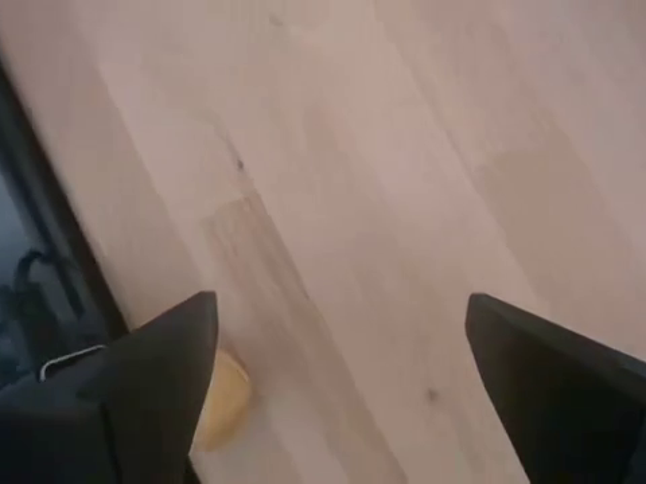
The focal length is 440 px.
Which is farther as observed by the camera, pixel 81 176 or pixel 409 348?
pixel 81 176

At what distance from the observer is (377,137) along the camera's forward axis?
0.710 ft

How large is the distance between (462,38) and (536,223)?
96 millimetres

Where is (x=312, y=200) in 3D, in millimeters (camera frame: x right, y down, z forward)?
(-5, -21, 220)

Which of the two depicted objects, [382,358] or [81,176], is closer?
[382,358]

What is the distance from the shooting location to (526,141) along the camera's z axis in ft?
0.680

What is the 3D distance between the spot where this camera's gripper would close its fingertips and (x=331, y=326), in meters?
0.110

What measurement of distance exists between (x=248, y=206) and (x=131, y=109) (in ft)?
0.284

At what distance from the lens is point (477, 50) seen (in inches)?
8.31

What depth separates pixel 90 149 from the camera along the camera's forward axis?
23.7cm

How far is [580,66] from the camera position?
20.5cm

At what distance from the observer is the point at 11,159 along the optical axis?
0.240m

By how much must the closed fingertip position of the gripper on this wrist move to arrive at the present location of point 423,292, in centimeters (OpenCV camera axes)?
(4.1, 0.6, 10.2)

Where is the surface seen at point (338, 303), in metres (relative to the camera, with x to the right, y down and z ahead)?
(0.007, 0.030, 0.217)

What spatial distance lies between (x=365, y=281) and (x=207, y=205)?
9.1 centimetres

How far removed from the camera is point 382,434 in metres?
0.213

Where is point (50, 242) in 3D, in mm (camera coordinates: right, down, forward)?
(-150, 0, 234)

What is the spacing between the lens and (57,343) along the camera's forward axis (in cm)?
19.3

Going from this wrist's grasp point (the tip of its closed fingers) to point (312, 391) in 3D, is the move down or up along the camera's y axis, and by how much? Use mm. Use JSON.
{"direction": "down", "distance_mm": 57}

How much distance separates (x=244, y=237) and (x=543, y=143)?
151 millimetres

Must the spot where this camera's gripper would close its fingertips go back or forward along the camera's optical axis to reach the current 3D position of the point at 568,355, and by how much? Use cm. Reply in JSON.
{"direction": "back", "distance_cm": 3.8}

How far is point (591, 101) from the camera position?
20.4cm

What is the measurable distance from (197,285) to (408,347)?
11.2 cm

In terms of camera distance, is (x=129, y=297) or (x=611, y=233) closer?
(x=611, y=233)

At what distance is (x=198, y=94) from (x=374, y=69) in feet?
0.306
